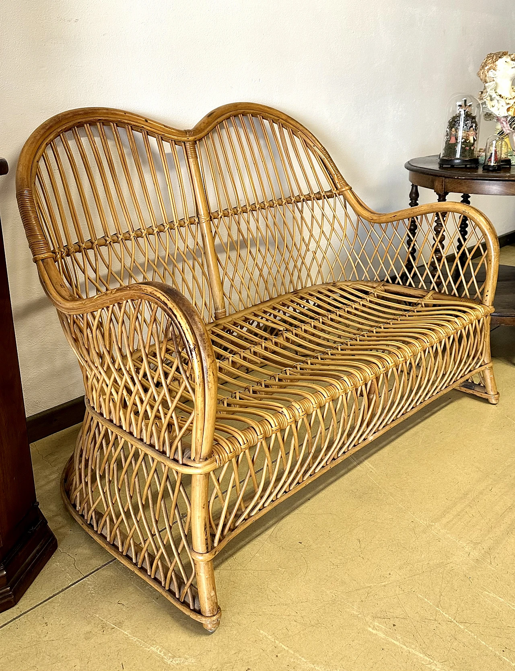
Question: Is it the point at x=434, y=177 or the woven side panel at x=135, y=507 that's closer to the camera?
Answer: the woven side panel at x=135, y=507

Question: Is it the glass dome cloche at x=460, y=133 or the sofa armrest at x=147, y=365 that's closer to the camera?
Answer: the sofa armrest

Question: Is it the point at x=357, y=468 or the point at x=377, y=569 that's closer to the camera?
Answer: the point at x=377, y=569

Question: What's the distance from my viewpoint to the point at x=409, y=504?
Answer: 261 cm

